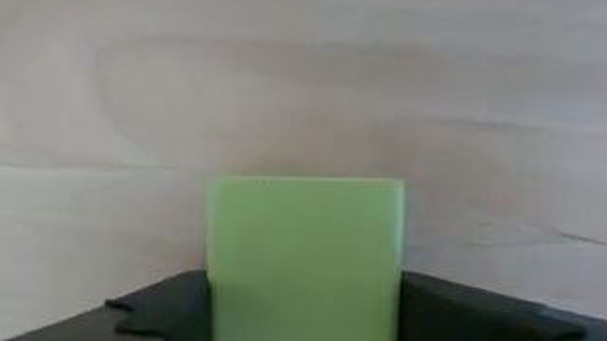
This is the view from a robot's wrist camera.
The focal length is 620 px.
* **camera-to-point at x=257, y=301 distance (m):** 0.102
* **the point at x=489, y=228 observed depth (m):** 0.119
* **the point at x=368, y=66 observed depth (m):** 0.116
